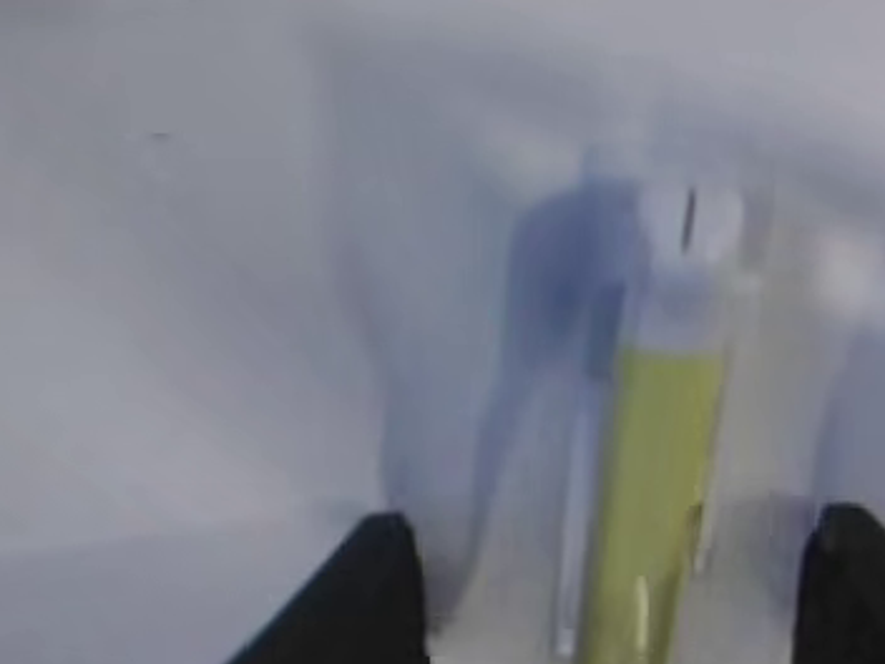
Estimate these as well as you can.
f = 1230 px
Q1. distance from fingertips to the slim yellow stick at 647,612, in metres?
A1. 0.009 m

